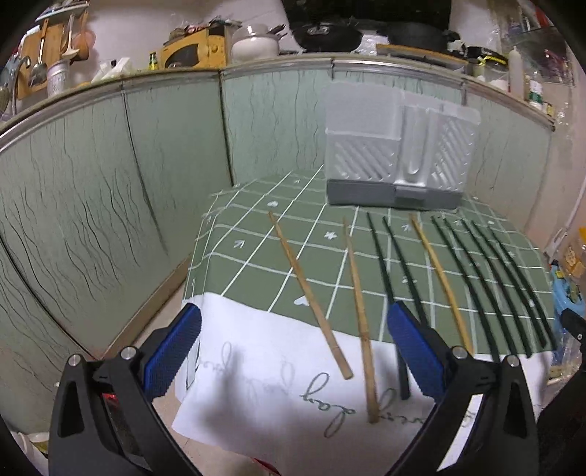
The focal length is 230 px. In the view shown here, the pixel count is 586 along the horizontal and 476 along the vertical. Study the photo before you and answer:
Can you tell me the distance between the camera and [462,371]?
0.050 meters

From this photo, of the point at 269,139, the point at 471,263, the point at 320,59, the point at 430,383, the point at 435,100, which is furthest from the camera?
the point at 269,139

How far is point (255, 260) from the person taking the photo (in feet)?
0.782

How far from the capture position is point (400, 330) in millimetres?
93

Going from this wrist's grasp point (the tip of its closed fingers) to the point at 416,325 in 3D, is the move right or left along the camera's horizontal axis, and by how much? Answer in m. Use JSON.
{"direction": "right", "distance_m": 0.053}

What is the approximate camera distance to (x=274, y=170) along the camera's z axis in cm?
88.7

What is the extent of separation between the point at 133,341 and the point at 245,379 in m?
0.705

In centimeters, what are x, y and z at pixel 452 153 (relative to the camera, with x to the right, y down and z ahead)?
(23.6, -13.4, 25.4)

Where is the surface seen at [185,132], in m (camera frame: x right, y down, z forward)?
(-0.374, -0.387, 0.649)

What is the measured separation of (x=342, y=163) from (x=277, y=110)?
1.929ft

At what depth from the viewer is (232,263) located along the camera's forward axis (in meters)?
0.236

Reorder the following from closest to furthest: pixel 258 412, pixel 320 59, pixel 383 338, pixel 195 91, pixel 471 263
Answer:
pixel 258 412
pixel 383 338
pixel 471 263
pixel 320 59
pixel 195 91

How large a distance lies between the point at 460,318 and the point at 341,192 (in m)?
0.228

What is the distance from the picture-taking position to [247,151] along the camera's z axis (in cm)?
86.8

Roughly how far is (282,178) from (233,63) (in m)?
0.694

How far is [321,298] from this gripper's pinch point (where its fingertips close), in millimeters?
73

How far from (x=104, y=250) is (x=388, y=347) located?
0.662 m

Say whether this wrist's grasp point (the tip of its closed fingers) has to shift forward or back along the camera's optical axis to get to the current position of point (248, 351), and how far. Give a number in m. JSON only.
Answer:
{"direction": "forward", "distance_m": 0.026}

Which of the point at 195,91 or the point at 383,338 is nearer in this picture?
the point at 383,338

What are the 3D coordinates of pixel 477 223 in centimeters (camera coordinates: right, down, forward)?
(31.6, -3.5, 29.1)

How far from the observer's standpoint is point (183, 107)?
59.7 cm

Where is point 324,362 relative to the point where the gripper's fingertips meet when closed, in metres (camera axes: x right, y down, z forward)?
(0.023, 0.052, 0.017)

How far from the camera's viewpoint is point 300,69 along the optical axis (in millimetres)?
603

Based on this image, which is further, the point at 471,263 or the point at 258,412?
the point at 471,263

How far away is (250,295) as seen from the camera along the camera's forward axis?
0.663 feet

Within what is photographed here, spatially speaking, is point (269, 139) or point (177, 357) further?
point (269, 139)

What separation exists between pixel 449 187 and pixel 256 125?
73.5 cm
